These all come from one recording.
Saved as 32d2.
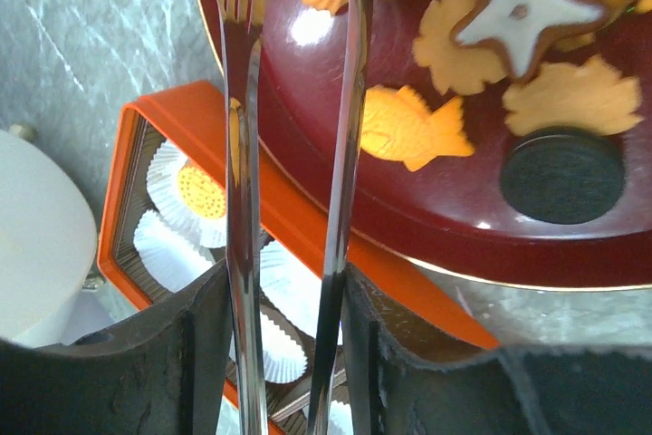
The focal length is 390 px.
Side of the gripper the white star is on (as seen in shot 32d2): right
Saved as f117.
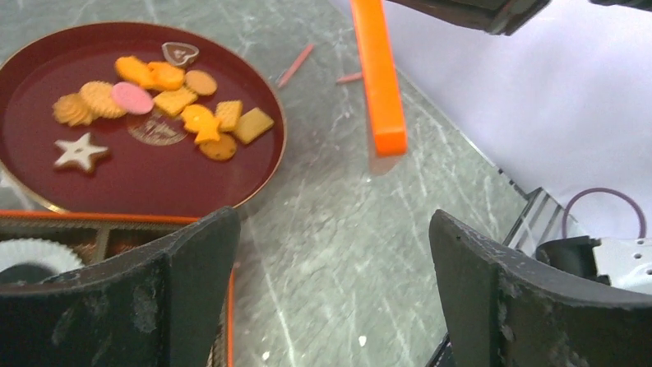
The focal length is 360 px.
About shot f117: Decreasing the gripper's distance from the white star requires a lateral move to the left.
